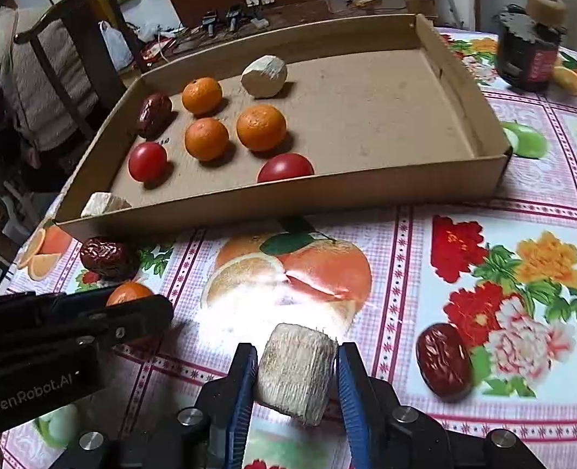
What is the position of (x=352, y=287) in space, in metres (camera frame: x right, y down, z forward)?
(0.031, 0.026, 0.160)

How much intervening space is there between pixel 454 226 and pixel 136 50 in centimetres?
132.8

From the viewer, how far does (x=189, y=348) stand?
0.164 metres

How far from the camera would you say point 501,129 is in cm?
14.1

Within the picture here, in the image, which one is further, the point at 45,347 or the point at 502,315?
the point at 502,315

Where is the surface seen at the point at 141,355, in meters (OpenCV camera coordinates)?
(-0.084, 0.067, 0.169)

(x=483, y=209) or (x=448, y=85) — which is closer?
(x=483, y=209)

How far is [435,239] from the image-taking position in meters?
0.163

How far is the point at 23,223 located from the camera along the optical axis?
67.52 inches

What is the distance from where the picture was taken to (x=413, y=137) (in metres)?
0.205

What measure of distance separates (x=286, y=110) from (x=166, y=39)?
2.356m

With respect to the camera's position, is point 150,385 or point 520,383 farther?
point 150,385

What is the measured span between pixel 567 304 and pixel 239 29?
2060 mm

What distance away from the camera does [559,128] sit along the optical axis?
186 millimetres

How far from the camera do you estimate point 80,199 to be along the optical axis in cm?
23.5

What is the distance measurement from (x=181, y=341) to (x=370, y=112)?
0.197 meters

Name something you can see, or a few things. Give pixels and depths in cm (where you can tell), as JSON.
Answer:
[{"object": "mandarin", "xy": [128, 293], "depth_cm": 16.2}, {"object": "wooden chair", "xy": [79, 39], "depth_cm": 77.4}, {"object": "dark jar", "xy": [527, 55], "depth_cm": 19.0}, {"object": "seated person", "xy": [13, 77]}, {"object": "pale cylindrical chunk", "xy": [296, 374], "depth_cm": 10.3}]

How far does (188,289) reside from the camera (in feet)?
0.610
